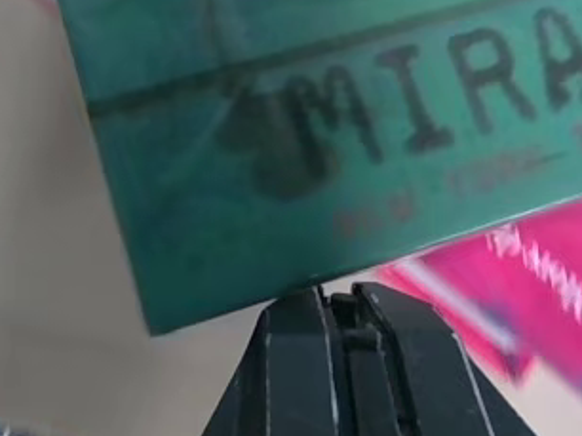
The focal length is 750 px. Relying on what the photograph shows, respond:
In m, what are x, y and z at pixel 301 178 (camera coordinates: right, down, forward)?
(0.001, -0.005, 0.095)

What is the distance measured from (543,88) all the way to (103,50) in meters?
0.057

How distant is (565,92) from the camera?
100mm

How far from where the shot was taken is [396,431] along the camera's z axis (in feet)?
0.218

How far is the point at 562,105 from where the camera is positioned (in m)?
0.099

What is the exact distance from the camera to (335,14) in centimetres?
9.8

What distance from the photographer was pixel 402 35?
98 millimetres

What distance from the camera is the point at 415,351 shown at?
2.89 inches

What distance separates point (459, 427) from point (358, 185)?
37mm

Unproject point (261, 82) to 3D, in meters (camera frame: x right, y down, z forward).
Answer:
(-0.004, -0.017, 0.096)

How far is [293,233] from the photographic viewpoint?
0.309 feet

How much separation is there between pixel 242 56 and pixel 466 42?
0.096 feet

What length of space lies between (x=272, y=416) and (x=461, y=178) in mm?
45

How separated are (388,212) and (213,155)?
0.076 ft

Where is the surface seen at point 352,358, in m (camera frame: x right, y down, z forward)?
(0.006, 0.014, 0.073)

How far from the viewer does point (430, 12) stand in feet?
0.326

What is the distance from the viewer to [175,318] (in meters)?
0.093

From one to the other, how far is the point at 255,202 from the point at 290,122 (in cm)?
1.1
